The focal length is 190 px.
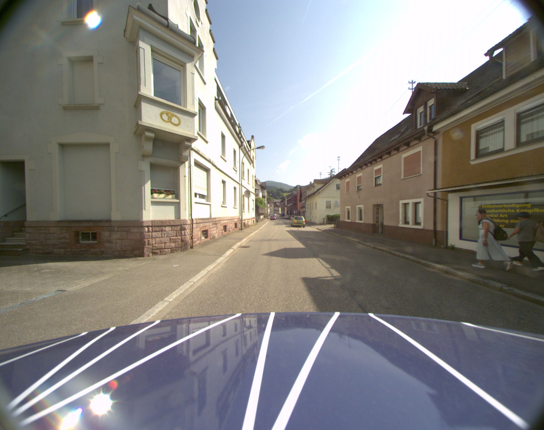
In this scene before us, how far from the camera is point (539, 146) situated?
5372mm

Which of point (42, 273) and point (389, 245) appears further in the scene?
point (389, 245)

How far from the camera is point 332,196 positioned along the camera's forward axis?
3124 centimetres

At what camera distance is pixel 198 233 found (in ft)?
29.5

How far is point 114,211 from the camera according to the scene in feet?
22.3

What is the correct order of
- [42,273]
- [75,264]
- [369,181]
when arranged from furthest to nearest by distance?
1. [369,181]
2. [75,264]
3. [42,273]

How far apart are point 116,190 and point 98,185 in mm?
812

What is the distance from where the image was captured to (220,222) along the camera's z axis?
12.4 metres

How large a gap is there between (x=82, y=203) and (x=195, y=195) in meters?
3.96

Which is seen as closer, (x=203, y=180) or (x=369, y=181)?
(x=203, y=180)

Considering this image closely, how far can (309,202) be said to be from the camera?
4214 centimetres

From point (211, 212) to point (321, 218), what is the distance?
77.4ft

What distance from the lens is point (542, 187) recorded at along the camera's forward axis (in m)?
5.28

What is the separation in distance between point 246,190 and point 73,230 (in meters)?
16.3

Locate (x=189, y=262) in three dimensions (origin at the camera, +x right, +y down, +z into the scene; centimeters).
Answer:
(-297, 159, 678)

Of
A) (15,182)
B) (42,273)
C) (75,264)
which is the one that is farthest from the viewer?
(15,182)

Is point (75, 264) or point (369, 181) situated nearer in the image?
point (75, 264)

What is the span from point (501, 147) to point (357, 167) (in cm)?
947

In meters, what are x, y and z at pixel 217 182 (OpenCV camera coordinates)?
(-3.49, -2.17, 12.03)

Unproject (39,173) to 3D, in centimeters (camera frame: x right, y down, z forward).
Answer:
(-833, -156, 682)

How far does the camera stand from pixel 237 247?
9.43 m

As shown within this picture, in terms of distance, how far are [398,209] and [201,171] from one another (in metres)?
11.4

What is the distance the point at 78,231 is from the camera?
6.81m
